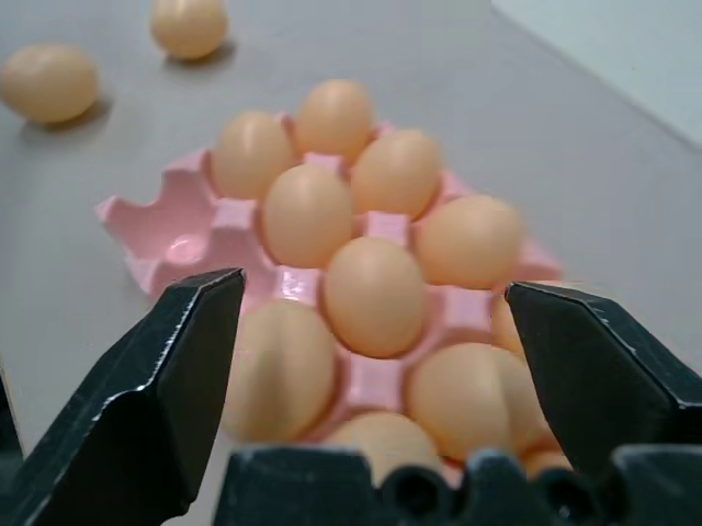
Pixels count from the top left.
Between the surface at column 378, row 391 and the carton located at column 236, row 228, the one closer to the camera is the surface at column 378, row 391.
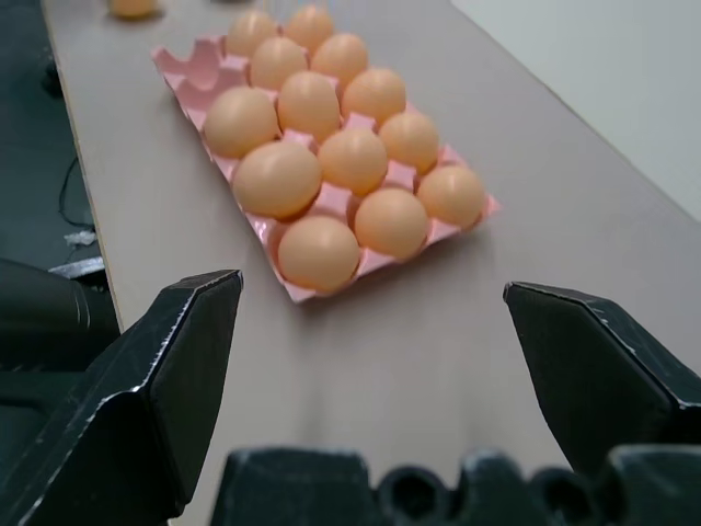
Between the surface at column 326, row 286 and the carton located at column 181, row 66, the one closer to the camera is the surface at column 326, row 286.
